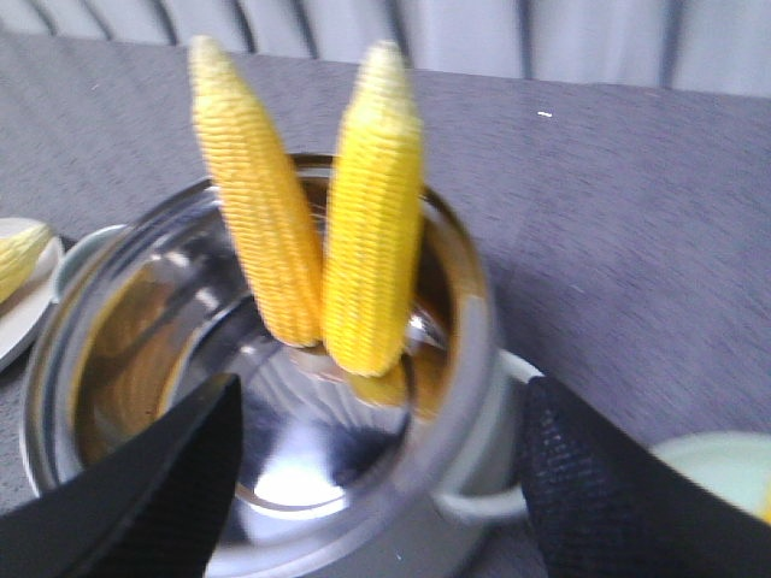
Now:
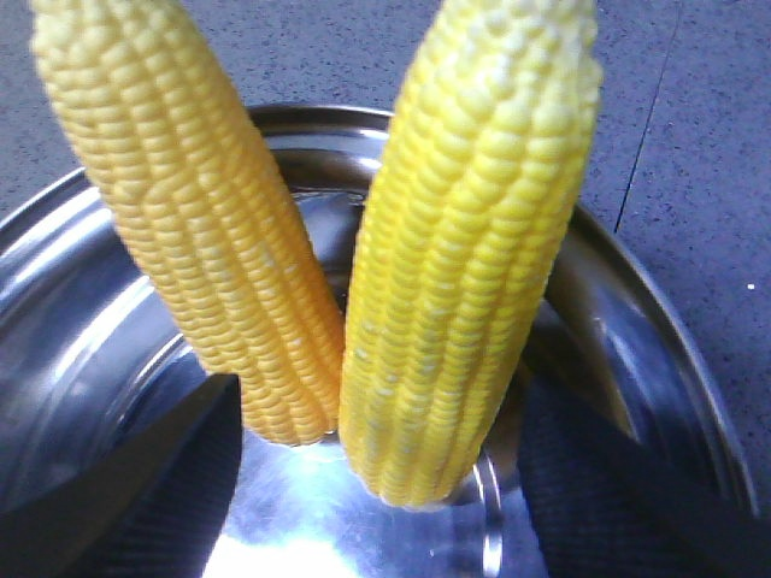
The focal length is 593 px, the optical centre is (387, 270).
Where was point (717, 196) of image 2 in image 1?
[574, 240]
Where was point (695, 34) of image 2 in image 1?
[576, 148]
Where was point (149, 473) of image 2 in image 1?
on the gripper
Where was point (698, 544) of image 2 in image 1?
on the gripper
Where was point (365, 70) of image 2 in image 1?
hidden
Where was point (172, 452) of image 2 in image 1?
on the gripper
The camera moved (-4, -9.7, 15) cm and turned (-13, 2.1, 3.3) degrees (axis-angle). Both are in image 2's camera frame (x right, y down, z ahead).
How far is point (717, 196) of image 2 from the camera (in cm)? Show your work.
In image 1: (574, 240)
Lens distortion: small
Corrected for the turn = (574, 240) rotated by (13, -2.1, -3.3) degrees = (551, 92)
Shift in x = 551 - 717 = -166 px
Pixels from centre = 551 - 387 = 164 px
Depth = (focal length * move right - pixels from centre * move ahead) / shift = (593 * (-4) - 164 * 15) / (-166) = (-2372 - 2460) / (-166) = -4832 / (-166) = 29.1 cm
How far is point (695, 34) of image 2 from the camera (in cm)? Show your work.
In image 1: (576, 148)
Lens distortion: small
Corrected for the turn = (576, 148) rotated by (13, -2.1, -3.3) degrees = (554, -11)
Shift in x = 554 - 695 = -141 px
Pixels from centre = 554 - 387 = 167 px
Depth = (focal length * move right - pixels from centre * move ahead) / shift = (593 * (-4) - 167 * 15) / (-141) = (-2372 - 2505) / (-141) = -4877 / (-141) = 34.6 cm
